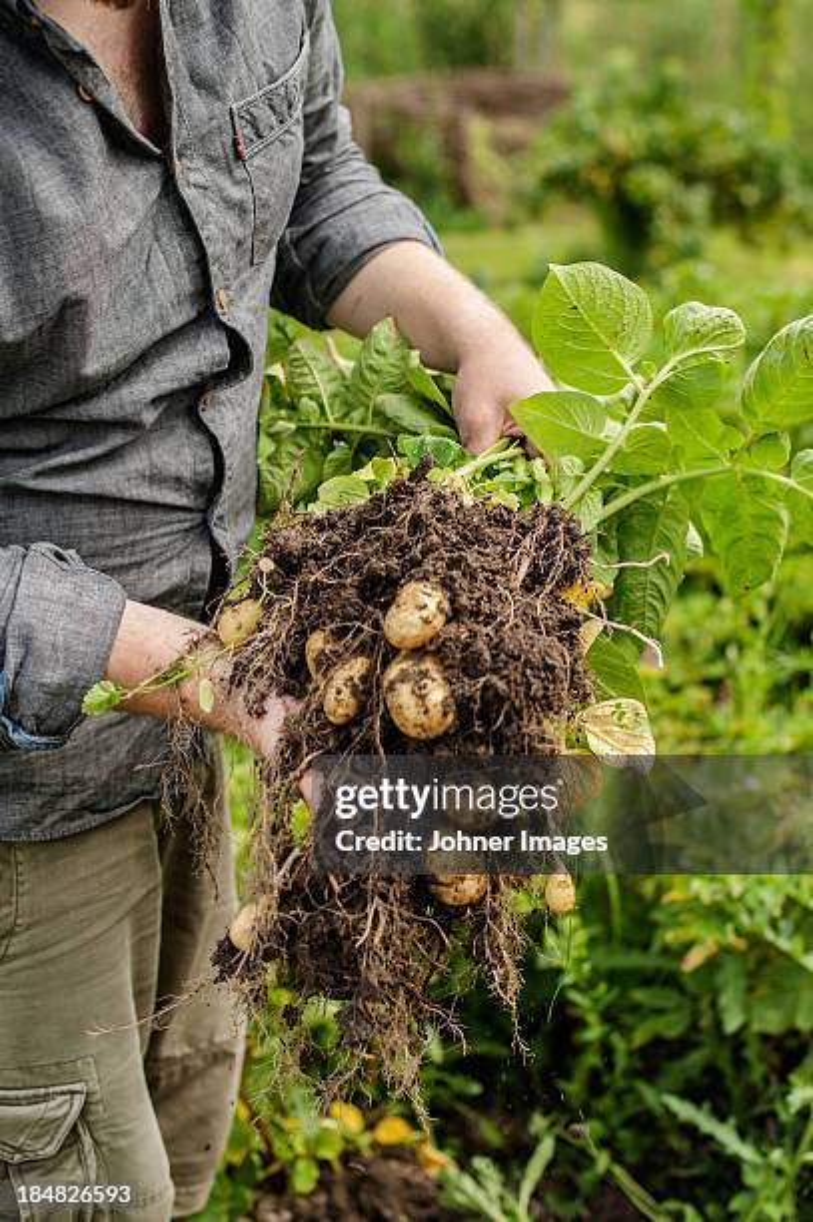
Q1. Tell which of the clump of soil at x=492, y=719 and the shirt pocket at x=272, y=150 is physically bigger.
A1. The clump of soil.

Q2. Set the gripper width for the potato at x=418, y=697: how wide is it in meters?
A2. 0.05 meters.

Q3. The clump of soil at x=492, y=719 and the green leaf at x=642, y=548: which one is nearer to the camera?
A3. The clump of soil.

